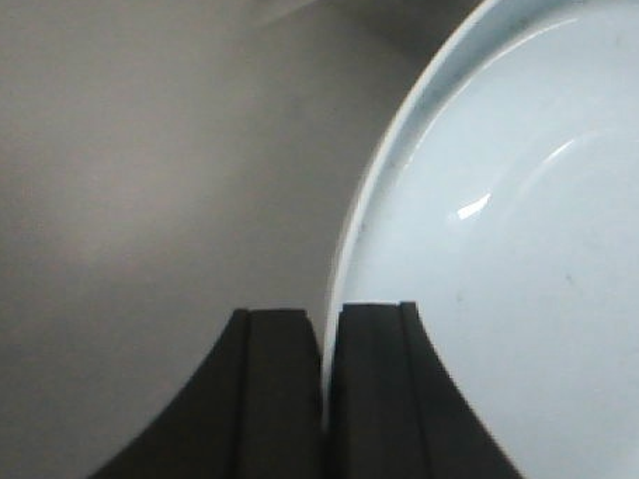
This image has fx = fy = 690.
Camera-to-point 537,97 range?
Depth: 15 cm.

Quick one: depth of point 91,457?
It's 112 cm away.

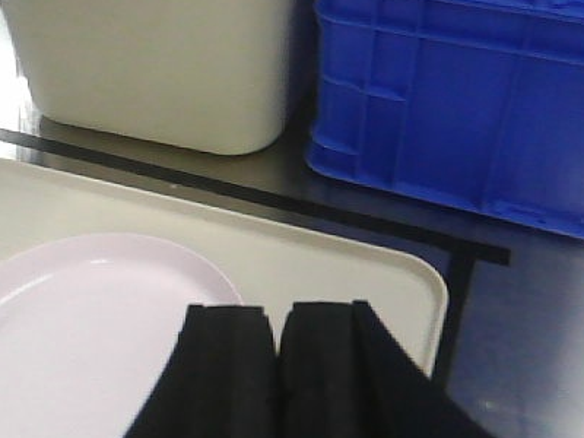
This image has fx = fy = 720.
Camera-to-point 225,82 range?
Depth: 51 cm.

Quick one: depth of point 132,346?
It's 42 cm away.

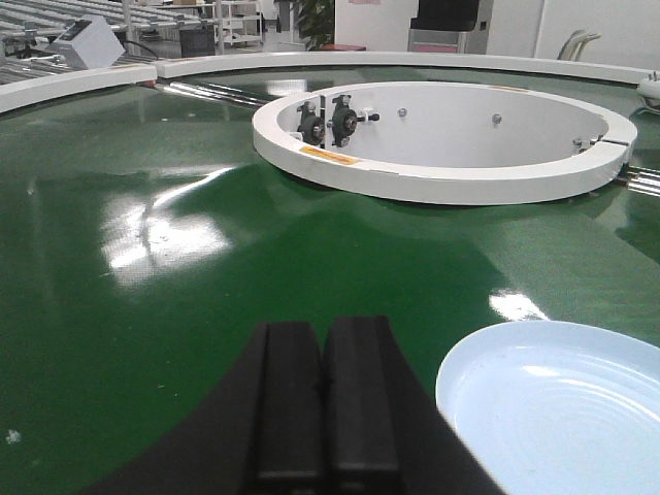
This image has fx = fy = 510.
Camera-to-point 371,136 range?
Depth: 109 cm.

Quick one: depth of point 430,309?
It's 40 cm away.

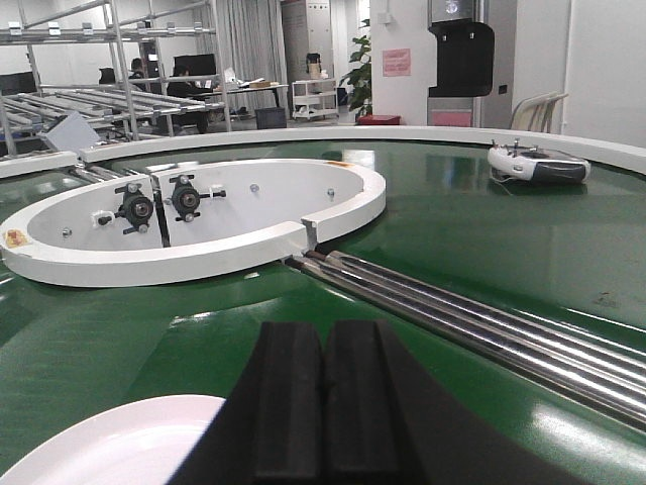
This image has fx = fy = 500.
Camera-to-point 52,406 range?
Depth: 40 cm.

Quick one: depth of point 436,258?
It's 63 cm away.

